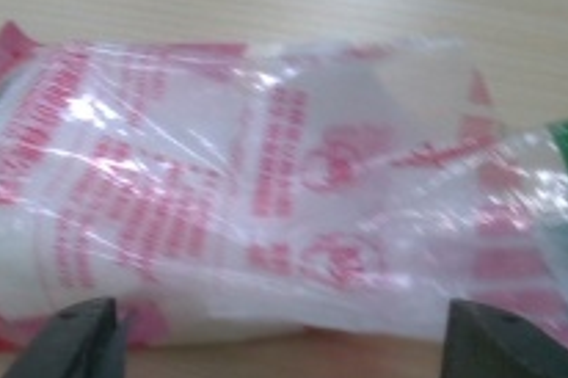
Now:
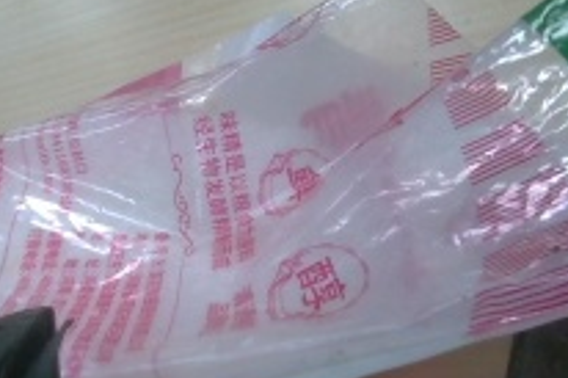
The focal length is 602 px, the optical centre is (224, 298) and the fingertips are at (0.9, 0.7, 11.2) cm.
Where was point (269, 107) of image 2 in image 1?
[330, 101]
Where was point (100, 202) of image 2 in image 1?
[166, 128]
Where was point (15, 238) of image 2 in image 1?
[87, 135]
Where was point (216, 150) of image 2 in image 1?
[280, 118]
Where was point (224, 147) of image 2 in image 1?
[288, 119]
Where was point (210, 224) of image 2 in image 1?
[256, 177]
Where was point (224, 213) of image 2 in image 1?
[269, 172]
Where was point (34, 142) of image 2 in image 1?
[120, 59]
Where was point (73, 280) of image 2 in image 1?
[134, 185]
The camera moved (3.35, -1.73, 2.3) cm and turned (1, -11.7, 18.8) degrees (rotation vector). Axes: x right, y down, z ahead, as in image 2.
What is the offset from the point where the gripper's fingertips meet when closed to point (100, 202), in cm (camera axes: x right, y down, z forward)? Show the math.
Same point in image 1: (166, 128)
Lens distortion: small
Without the rotation = (166, 128) rotated by (-1, 11.7, -18.8) degrees = (238, 148)
Parallax in x = 238 - 100 = 138 px
Pixels from centre = 238 - 224 = 14 px
Depth = (focal length * move right - pixels from centre * move ahead) / parallax = (602 * 3.35 - 14 * 2.3) / 138 = (2016.7 - 32.2) / 138 = 1984.5 / 138 = 14.4 cm
Right of the camera = (x - centre x) * depth / focal length = (100 - 224) * 14.4 / 602 = -3.0 cm
Down from the camera = (y - centre y) * depth / focal length = (202 - 298) * 14.4 / 602 = -2.3 cm
From the fingertips = (right, down, depth) - fingertips = (-3.0, -2.3, 14.4) - (0.9, 0.7, 11.2) = (-3.9, -3.0, 3.2) cm
Is that point where the fingertips would close? no
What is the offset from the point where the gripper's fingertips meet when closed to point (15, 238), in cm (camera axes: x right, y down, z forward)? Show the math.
Same point in image 1: (87, 135)
Lens distortion: small
Without the rotation = (87, 135) rotated by (-1, 11.7, -18.8) degrees = (169, 182)
Parallax in x = 169 - 15 = 154 px
Pixels from centre = 169 - 224 = -55 px
Depth = (focal length * move right - pixels from centre * move ahead) / parallax = (602 * 3.35 - (-55) * 2.3) / 154 = (2016.7 - (-126.5)) / 154 = 2143.2 / 154 = 13.9 cm
Right of the camera = (x - centre x) * depth / focal length = (15 - 224) * 13.9 / 602 = -4.8 cm
Down from the camera = (y - centre y) * depth / focal length = (238 - 298) * 13.9 / 602 = -1.4 cm
From the fingertips = (right, down, depth) - fingertips = (-4.8, -1.4, 13.9) - (0.9, 0.7, 11.2) = (-5.7, -2.1, 2.7) cm
Is that point where the fingertips would close? no
